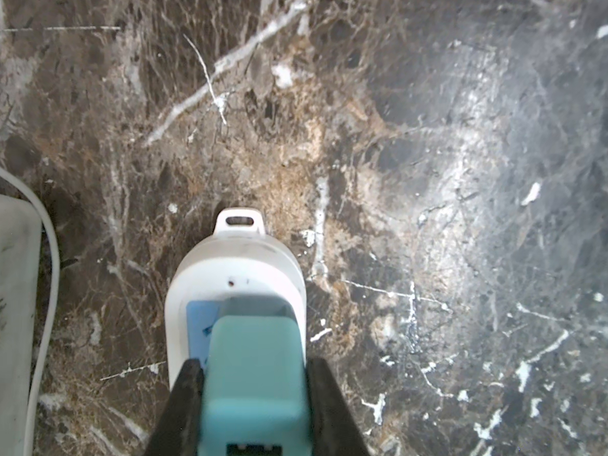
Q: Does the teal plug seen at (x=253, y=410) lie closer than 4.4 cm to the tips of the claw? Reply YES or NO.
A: YES.
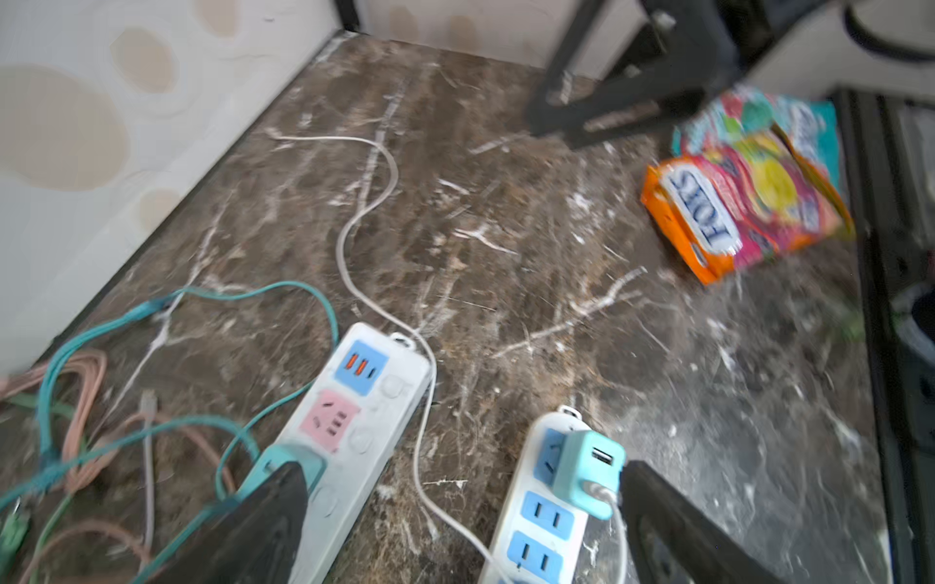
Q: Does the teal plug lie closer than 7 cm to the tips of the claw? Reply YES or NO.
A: NO.
